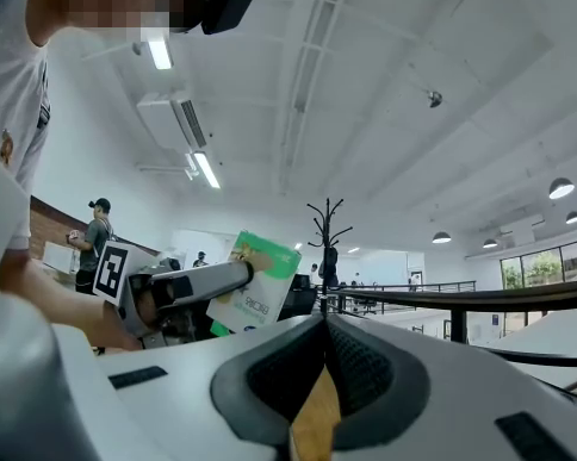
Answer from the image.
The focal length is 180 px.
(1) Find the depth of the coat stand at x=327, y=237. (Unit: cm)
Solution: 153.4 cm
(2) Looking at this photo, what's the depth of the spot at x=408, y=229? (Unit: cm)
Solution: 587.4 cm
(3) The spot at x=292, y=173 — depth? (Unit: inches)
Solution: 189.5 in
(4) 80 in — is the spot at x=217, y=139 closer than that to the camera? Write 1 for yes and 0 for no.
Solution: 0
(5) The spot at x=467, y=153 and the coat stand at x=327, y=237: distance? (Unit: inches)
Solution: 177.7 in
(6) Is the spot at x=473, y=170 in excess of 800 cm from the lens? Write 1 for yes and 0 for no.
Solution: 0
